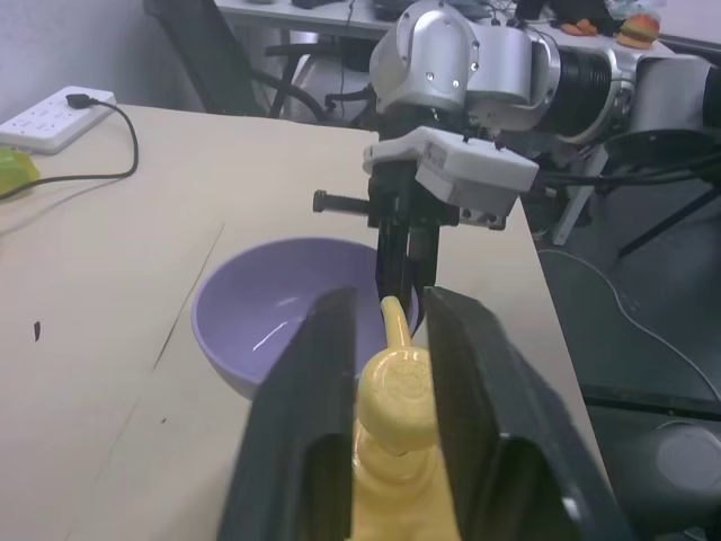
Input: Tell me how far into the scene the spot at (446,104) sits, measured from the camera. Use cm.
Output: 27.2 cm
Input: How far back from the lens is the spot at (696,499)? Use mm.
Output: 384 mm
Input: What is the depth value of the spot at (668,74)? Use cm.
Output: 31.3 cm
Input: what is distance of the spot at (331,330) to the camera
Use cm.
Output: 7.5 cm
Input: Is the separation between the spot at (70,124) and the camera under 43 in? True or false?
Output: true
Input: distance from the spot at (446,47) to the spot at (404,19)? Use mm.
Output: 32 mm
